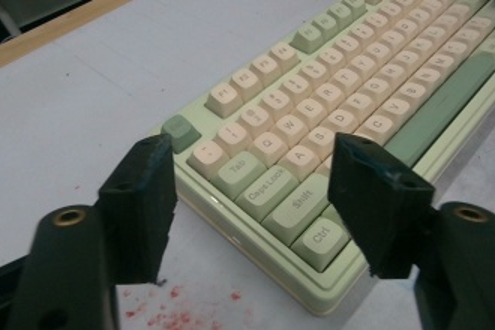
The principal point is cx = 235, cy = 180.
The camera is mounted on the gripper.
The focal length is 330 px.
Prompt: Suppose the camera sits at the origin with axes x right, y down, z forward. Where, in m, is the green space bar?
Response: 0.096, -0.021, 0.177

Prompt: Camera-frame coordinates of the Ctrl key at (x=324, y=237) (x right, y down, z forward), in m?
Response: 0.041, 0.026, 0.149

